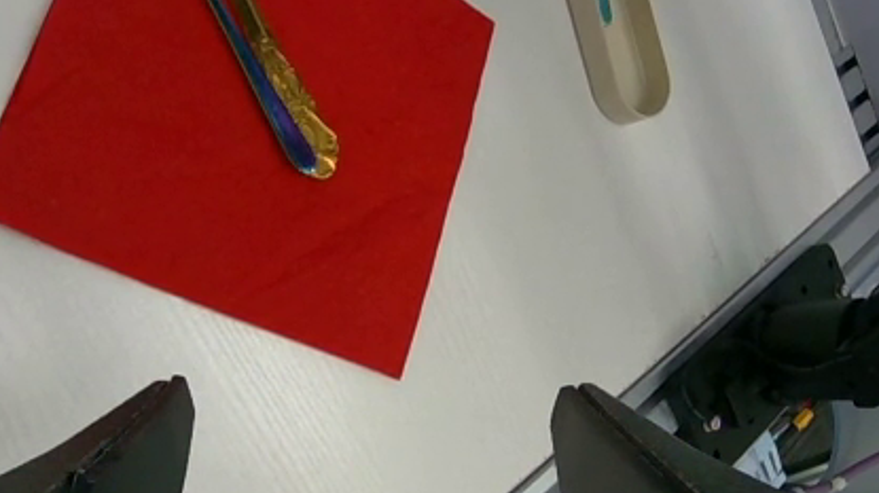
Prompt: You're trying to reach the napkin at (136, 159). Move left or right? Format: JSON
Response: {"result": "left"}

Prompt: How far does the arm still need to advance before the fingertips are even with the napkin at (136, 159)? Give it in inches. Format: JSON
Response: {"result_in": 7.0}

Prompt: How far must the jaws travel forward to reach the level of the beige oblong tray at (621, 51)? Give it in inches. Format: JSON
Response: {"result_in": 13.5}

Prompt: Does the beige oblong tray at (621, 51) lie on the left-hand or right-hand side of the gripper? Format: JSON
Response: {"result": "right"}

